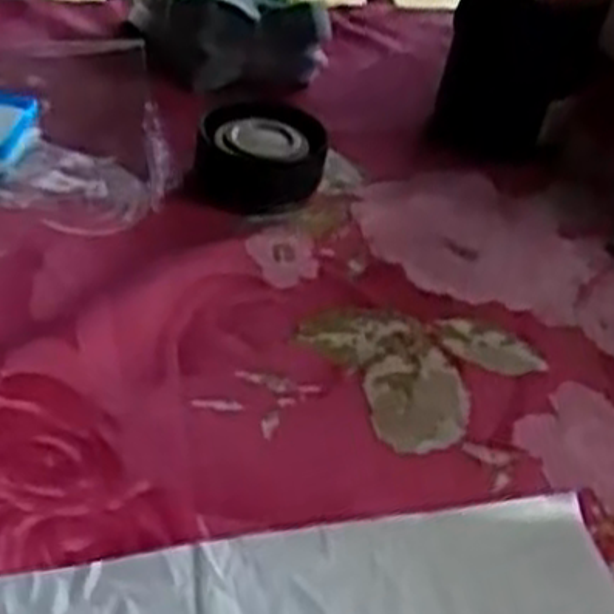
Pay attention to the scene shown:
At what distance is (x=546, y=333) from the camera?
568mm

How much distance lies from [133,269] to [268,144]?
10.4 cm

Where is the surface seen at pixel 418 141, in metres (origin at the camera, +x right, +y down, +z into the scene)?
(0.062, -0.093, 0.701)

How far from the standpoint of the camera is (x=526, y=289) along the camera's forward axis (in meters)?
0.59

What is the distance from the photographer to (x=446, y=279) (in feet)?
1.92

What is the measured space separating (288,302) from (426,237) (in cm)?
8.8

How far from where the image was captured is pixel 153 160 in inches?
24.25

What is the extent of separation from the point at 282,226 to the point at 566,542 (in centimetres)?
21.9

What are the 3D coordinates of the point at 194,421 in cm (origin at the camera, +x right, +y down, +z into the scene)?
(-4.7, 4.8, 49.1)

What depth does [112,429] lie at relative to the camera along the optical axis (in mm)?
483

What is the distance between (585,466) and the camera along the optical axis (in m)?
0.51

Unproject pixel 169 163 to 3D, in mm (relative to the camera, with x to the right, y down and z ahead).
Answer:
(-71, -73, 615)

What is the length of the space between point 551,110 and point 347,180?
116 mm

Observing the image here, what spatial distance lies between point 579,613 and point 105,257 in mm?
269

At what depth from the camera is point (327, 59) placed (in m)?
0.72

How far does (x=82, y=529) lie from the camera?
1.424 feet

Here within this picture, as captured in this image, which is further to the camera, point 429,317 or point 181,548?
point 429,317

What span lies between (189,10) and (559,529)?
0.36 metres

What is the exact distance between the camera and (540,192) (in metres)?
0.66
